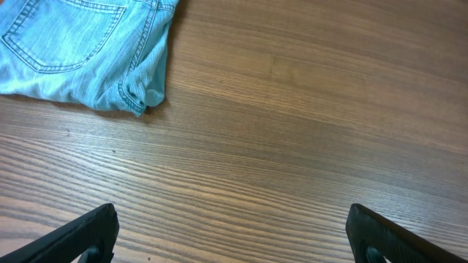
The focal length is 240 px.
> Quick one: in the hand's frame, is the stitched denim up or down from the tool line, and how far? [mm] A rough figure will do.
34 mm up
> How far should I advance the hand so its fingertips are level with the stitched denim? [mm] A rough figure will do.
around 268 mm
> Which way should the end effector shift to line up with the stitched denim, left or right?
left
